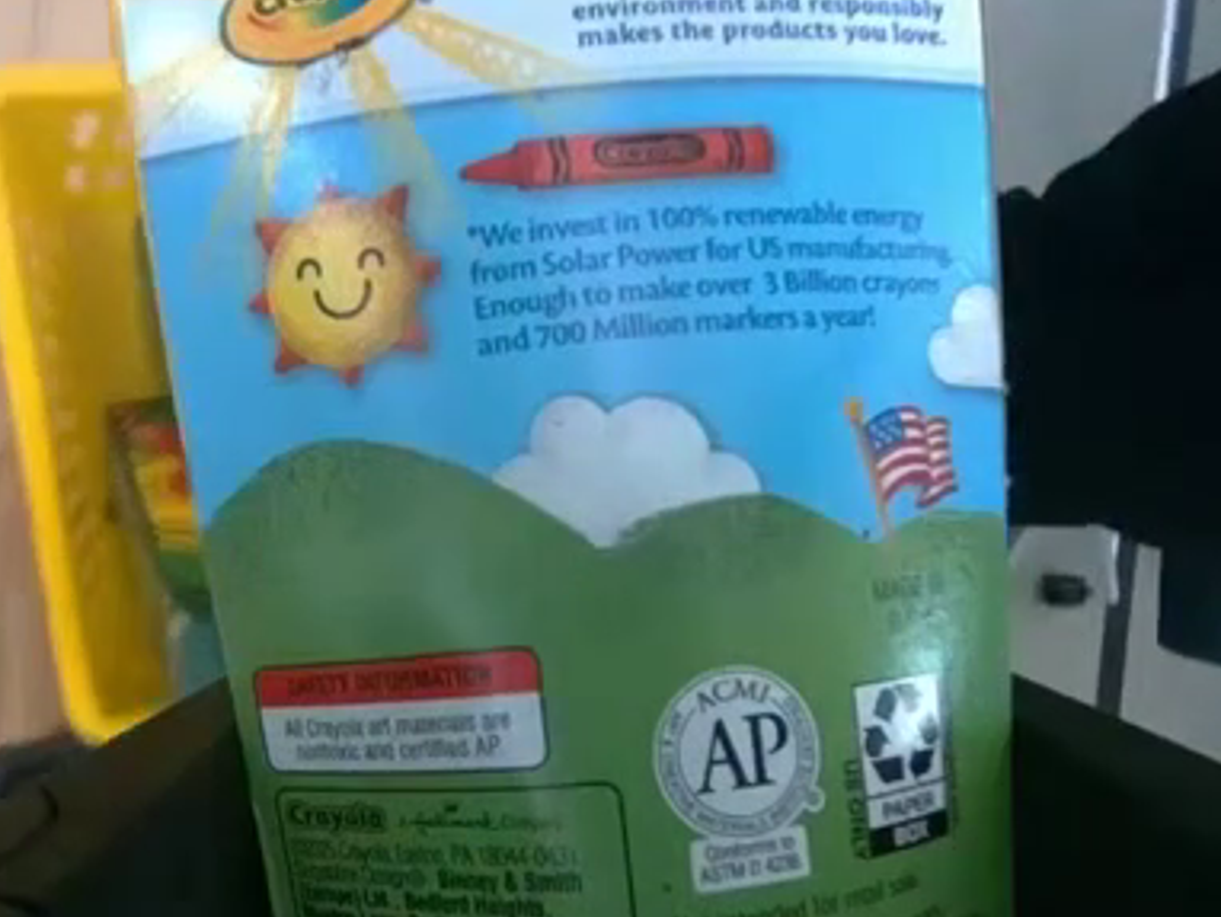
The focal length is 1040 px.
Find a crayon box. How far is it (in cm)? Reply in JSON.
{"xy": [583, 477], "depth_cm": 7.5}
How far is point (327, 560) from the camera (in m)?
0.078
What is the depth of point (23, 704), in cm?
22.4
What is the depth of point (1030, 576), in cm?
155.6
